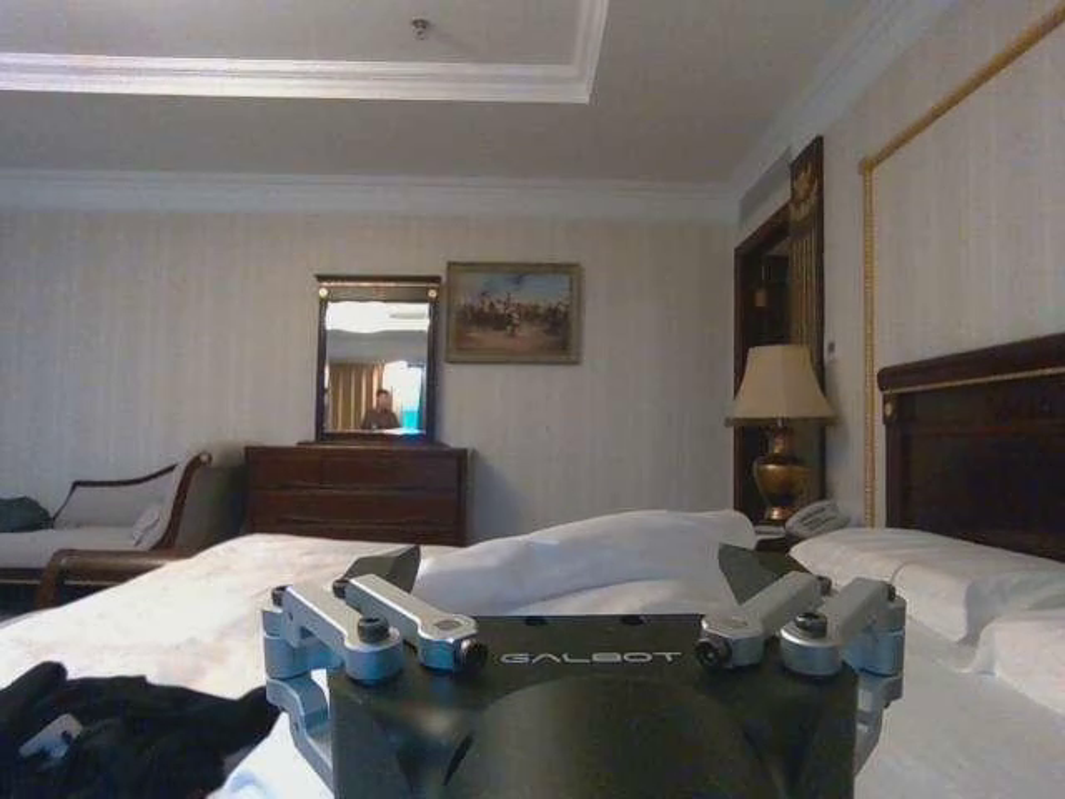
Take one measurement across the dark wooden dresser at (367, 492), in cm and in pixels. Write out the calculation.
True span ~ 109.8 cm
Opposite edges: (249, 490), (465, 495)
Apparent span = sqrt((465 - 249)**2 + (495 - 490)**2) = 216 px
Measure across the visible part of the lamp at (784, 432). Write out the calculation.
True span ~ 57.5 cm
Opposite edges: (751, 348), (805, 484)
Apparent span = sqrt((805 - 751)**2 + (484 - 348)**2) = 146 px
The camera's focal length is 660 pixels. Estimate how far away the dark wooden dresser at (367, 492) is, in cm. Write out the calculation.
Distance from the camera = focal length * true span / apparent span = 660 * 109.8 / 216 = 335.5 cm
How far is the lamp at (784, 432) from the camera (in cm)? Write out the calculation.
Distance from the camera = focal length * true span / apparent span = 660 * 57.5 / 146 = 259.9 cm
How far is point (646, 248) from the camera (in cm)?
390.3
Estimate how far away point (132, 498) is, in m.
3.675
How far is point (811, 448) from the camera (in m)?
2.764
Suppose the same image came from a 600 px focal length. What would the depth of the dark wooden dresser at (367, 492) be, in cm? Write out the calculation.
Distance from the camera = focal length * true span / apparent span = 600 * 109.8 / 216 = 305.0 cm
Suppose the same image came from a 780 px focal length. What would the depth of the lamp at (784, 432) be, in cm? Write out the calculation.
Distance from the camera = focal length * true span / apparent span = 780 * 57.5 / 146 = 307.2 cm
